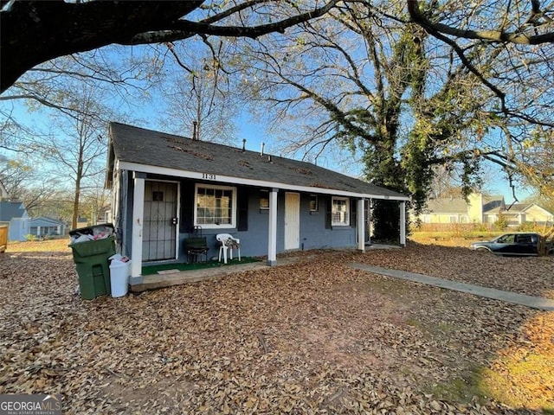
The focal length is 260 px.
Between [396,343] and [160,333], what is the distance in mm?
3243

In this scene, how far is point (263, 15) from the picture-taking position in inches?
222

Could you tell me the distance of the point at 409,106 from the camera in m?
13.9

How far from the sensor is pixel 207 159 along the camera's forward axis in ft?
25.1

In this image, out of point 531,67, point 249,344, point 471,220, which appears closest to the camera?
point 249,344

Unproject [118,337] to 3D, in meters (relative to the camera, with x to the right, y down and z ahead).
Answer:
(-2.16, 1.78, 3.57)

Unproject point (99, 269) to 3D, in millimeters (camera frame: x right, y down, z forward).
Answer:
(-3458, 1209, 5121)

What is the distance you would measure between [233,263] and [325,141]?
1172 cm

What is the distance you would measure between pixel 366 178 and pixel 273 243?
1005 cm

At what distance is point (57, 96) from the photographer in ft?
42.7

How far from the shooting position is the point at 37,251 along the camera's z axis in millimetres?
12336

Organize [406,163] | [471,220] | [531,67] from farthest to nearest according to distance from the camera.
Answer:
[471,220]
[406,163]
[531,67]

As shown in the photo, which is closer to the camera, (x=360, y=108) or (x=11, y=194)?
(x=360, y=108)

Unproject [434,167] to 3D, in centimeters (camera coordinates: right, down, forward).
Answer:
(843, -216, 1407)

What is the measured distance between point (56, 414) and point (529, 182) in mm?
13890

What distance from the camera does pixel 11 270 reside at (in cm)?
776

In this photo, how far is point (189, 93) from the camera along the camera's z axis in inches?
261

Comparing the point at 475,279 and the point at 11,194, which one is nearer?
the point at 475,279

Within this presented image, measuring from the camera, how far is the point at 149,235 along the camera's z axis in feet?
23.6

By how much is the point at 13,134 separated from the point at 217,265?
14.9 m

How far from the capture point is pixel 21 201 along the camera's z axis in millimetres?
30156

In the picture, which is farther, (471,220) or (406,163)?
(471,220)

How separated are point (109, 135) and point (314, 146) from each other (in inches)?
458
